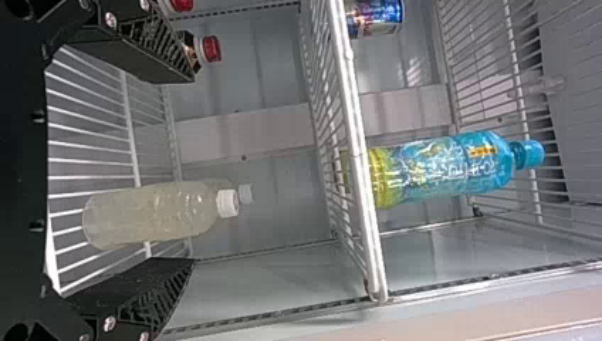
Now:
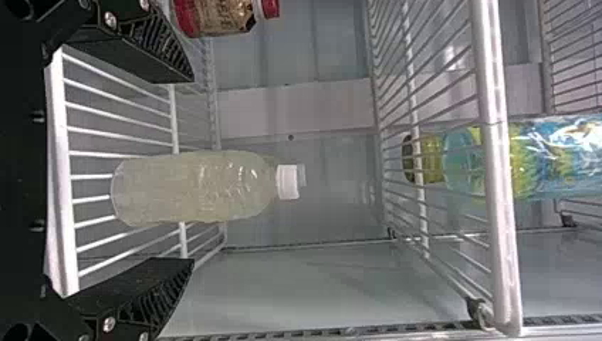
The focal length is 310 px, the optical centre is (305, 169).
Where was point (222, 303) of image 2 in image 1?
[183, 305]
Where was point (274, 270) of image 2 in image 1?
[231, 275]
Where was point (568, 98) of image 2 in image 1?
[468, 112]
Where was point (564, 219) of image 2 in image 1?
[474, 210]
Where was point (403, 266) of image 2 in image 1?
[337, 262]
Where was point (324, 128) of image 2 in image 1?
[272, 148]
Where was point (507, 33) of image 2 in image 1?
[421, 58]
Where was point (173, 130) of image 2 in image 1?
[134, 163]
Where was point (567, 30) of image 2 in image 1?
[463, 56]
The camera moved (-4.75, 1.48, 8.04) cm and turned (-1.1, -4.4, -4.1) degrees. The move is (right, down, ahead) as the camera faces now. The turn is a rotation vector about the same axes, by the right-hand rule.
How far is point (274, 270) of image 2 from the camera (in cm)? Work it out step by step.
In image 1: (231, 275)
Lens distortion: small
Without the rotation = (231, 275) rotated by (1.1, 4.4, 4.1) degrees = (249, 262)
Shift in x = 249 − 274 = -25 px
Pixels from centre = 249 − 305 = -56 px
Depth = (focal length × move right − pixels from centre × move ahead) / shift = (310 × (-4.75) − (-56) × 8.04) / (-25) = (-1472.5 − (-450.24)) / (-25) = -1022.26 / (-25) = 40.9 cm
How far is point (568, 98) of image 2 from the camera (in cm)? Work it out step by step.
In image 1: (468, 112)
Lens distortion: small
Without the rotation = (468, 112) rotated by (1.1, 4.4, 4.1) degrees = (505, 116)
Shift in x = 505 − 568 = -63 px
Pixels from centre = 505 − 305 = 200 px
Depth = (focal length × move right − pixels from centre × move ahead) / shift = (310 × (-4.75) − 200 × 8.04) / (-63) = (-1472.5 − 1608) / (-63) = -3080.5 / (-63) = 48.9 cm
